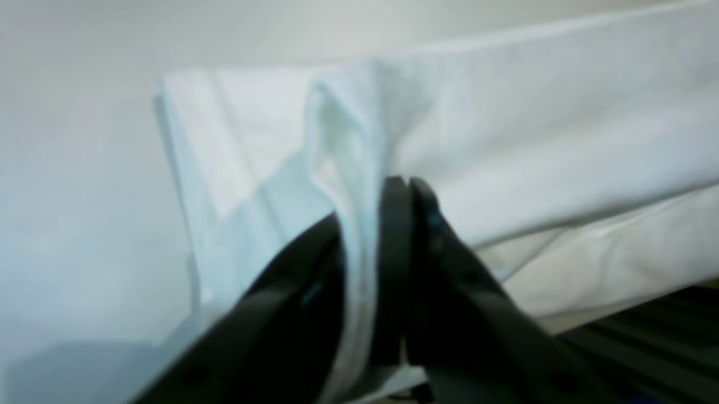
[request] From the camera, how far is the point at (249, 24) in millimeters? Return JSON.
[reply] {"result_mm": 181}
[request] What's the range from the camera to the point at (210, 115) in millimeters? Return JSON.
[reply] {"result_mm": 171}
[request] Q: distance between the point at (210, 115) and the point at (249, 24) in millimeters? Return JSON.
[reply] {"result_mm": 41}
[request] distance from the point at (392, 229) to the point at (212, 184) in millimeters? Return JSON.
[reply] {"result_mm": 92}
[request] What's the z-distance of the point at (212, 184) from the camera in millimeters? Return JSON.
[reply] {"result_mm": 167}
[request] how far is it the point at (620, 241) to the point at (71, 357)
Measure in millimeters. Return JSON.
[reply] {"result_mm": 239}
